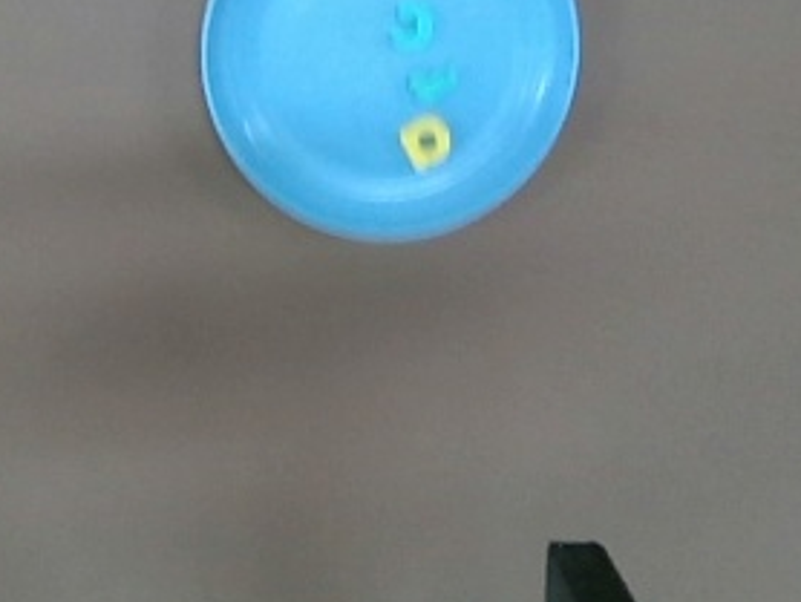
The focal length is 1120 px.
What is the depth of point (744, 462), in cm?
67.4
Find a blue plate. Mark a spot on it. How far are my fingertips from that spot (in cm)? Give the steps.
Where the fingertips would meet: pixel (221, 567), depth ≈ 16.4 cm
Blue plate: pixel (387, 47), depth ≈ 60.1 cm
Ahead = object depth - fingertip depth = 60.1 - 16.4 = 43.7 cm
Right of the fingertips ≈ 6.2 cm
Down from the fingertips ≈ -11.5 cm
Distance = √(ahead² + right² + down²) = √(43.7² + 6.2² + (-11.5)²) = 45.6 cm
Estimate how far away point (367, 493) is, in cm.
66.8
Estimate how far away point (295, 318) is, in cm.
64.0
